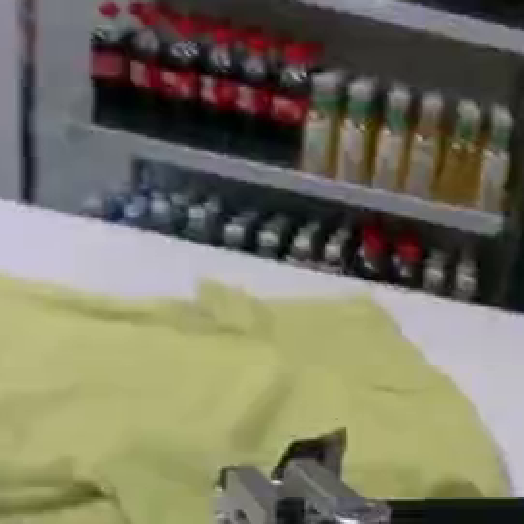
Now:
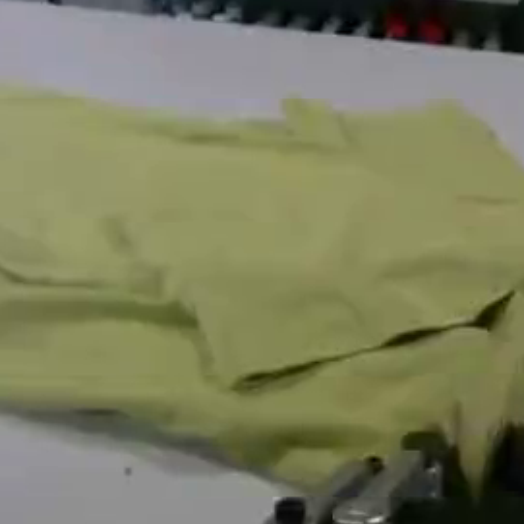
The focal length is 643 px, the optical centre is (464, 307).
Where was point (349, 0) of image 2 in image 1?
[328, 210]
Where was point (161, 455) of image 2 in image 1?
out of view
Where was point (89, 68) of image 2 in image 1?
out of view
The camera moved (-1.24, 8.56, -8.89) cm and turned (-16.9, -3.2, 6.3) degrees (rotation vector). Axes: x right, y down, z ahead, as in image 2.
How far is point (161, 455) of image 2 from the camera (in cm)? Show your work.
Match in image 1: out of view, so can't triangulate
Estimated depth ≈ 23.6 cm
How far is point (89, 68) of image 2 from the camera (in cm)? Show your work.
Match in image 1: out of view, so can't triangulate
Estimated depth ≈ 53.7 cm
